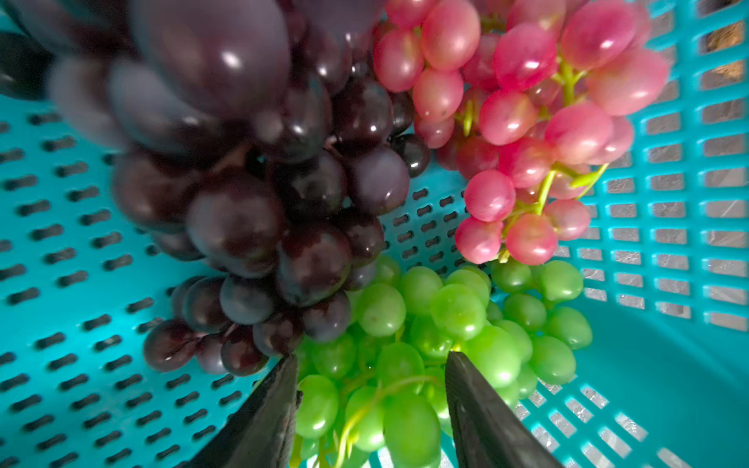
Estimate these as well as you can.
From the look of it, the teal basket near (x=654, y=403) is 10.5 centimetres from the camera.
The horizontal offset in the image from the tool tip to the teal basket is 11.3 centimetres right.
